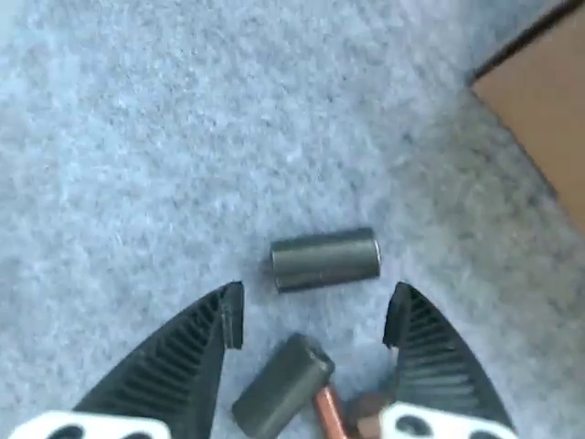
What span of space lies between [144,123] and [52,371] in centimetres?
9.3

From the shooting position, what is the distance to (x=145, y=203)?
14.3cm

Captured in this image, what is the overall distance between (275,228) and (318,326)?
3.7 centimetres

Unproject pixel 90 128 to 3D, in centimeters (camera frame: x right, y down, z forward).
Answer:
(-7.2, -3.1, 14.2)

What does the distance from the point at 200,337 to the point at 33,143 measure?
0.097 meters

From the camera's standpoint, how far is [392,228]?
143 millimetres

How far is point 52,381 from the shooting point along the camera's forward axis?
14.4 cm

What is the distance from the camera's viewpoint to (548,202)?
14.2 cm

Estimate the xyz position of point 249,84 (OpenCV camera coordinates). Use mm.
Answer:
(-18, -46, 141)

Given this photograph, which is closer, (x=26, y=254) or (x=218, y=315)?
(x=218, y=315)

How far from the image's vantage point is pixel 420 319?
0.105m

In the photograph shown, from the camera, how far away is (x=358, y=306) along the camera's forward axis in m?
0.144

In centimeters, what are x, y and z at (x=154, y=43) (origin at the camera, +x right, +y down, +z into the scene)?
(-5.0, -6.0, 14.1)

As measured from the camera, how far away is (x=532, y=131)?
0.125 meters

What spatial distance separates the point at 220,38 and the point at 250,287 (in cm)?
8.6

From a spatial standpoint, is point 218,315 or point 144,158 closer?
point 218,315

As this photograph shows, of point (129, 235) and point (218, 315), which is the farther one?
point (129, 235)

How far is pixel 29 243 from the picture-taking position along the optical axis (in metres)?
0.143

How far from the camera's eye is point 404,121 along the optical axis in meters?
0.142

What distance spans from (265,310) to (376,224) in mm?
49

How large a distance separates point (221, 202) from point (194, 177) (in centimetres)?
1.3
